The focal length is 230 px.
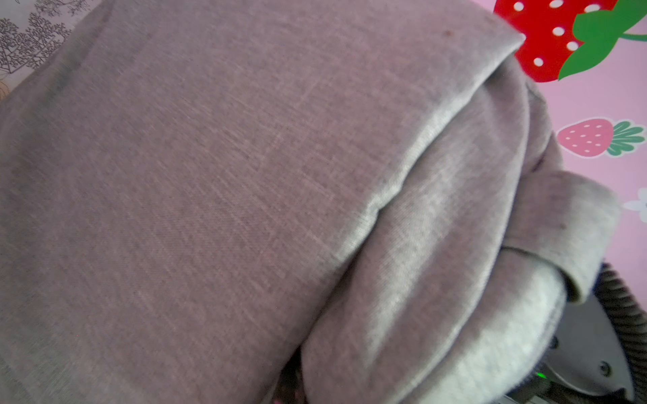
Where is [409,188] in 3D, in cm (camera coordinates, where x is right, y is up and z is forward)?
(2.8, 0.5, 6.8)

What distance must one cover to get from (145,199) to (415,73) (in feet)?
0.376

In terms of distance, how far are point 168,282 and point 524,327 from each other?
11.8cm

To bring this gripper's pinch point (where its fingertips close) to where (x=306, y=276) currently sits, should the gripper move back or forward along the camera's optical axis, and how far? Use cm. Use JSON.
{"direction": "back", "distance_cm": 2.1}

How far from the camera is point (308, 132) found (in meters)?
0.078

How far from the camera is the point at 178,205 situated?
0.091m

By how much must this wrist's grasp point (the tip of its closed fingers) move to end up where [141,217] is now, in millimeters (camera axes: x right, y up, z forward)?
(-75, 46, 1)

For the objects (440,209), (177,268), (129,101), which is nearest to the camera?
(440,209)

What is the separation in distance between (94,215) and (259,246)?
8.9 cm

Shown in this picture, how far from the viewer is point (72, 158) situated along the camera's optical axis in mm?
120

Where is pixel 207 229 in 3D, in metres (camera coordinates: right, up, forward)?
(-0.041, -0.008, 0.086)

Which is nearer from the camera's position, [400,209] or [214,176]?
[400,209]

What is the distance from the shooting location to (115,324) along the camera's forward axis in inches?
3.62

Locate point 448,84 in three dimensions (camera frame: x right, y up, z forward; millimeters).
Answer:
(40, 35, 70)

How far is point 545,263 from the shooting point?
0.064 meters

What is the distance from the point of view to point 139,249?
0.308 ft

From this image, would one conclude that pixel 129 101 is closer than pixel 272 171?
No

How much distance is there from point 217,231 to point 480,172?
0.090 meters

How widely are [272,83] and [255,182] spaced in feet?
0.122

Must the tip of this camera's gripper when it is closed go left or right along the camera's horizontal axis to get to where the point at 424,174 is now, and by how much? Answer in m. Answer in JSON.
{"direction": "right", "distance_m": 0.032}

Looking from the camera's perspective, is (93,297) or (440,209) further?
(93,297)

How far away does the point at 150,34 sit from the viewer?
124 millimetres

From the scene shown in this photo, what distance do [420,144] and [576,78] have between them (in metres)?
0.535

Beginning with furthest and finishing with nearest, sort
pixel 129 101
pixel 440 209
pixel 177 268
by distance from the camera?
pixel 129 101
pixel 177 268
pixel 440 209

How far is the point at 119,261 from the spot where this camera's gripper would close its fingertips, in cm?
8.9

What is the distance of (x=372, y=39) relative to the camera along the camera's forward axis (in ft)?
0.258

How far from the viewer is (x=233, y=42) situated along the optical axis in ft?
0.326
